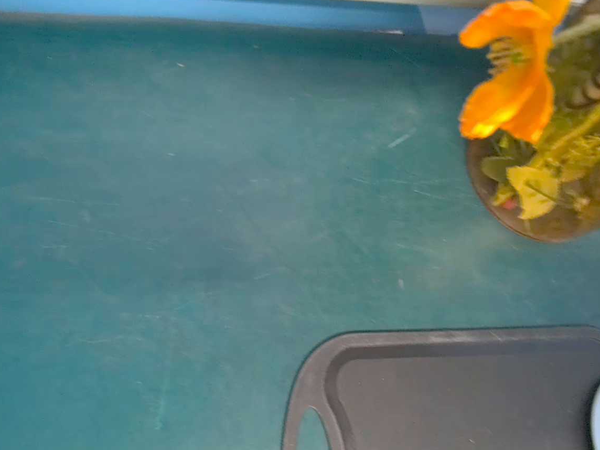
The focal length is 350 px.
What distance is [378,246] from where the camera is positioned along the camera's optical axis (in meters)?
0.322

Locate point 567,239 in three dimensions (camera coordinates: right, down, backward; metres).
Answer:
(0.242, 0.016, -0.365)

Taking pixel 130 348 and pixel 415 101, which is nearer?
pixel 130 348

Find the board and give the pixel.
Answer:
(458, 422)

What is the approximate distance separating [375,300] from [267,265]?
95 mm

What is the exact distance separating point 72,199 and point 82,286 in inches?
2.84

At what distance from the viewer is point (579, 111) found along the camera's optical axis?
0.964 feet

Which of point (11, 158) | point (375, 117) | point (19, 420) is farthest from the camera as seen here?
point (375, 117)

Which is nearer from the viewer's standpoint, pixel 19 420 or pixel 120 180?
pixel 19 420

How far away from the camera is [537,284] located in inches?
13.57

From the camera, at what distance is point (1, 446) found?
201 millimetres

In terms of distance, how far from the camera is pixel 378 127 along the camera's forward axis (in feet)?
1.208

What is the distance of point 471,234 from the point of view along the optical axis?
348 mm

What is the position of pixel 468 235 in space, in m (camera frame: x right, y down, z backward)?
(0.149, 0.012, -0.347)

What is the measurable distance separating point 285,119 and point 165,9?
0.524 ft

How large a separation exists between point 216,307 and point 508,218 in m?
0.276

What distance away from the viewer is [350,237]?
31.9cm

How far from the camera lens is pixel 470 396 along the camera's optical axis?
0.961 ft
